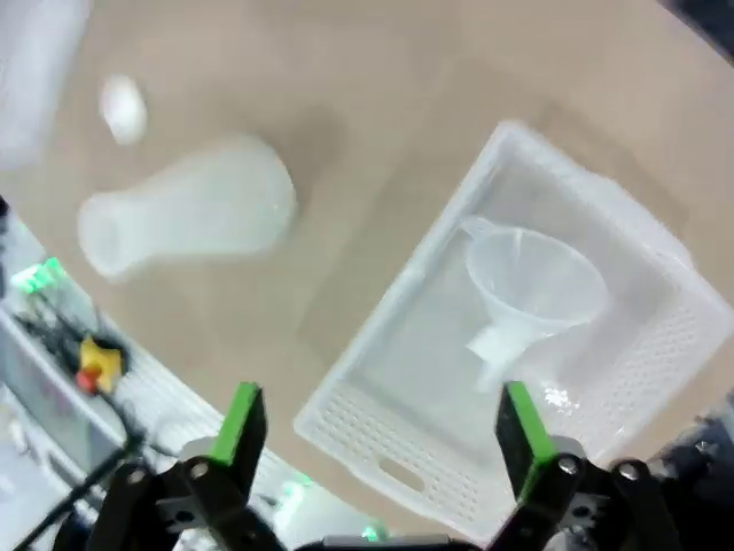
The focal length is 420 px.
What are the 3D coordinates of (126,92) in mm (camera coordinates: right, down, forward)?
(-256, -199, 353)

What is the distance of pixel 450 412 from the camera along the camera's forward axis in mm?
377

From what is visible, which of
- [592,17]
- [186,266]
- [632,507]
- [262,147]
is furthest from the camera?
[186,266]

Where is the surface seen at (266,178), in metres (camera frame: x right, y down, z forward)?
(-0.082, -0.082, 0.317)

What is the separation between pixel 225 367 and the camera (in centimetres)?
43.7

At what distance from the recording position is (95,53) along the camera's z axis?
14.07 inches

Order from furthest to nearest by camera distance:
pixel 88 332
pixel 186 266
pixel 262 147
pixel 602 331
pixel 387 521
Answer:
pixel 88 332 → pixel 387 521 → pixel 186 266 → pixel 262 147 → pixel 602 331

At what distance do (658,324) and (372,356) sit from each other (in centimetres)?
26.0

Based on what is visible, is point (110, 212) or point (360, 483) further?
point (360, 483)

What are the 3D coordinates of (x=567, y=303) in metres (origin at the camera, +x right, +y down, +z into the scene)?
(0.163, 0.018, 0.315)

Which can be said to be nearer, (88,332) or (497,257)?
(497,257)

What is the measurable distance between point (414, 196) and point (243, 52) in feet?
0.656

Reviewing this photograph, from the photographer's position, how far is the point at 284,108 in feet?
1.066

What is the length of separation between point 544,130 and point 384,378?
0.258 m

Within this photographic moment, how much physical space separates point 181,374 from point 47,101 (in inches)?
16.45

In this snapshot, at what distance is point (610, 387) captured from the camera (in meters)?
0.311

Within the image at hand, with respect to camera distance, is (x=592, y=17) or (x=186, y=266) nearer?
(x=592, y=17)

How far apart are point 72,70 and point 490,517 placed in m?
0.689

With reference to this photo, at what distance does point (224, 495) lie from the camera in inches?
3.24

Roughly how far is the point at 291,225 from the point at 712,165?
36.6 cm

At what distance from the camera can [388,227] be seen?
33.6 centimetres

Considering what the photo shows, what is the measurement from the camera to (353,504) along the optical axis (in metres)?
0.456

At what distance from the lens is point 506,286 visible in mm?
325
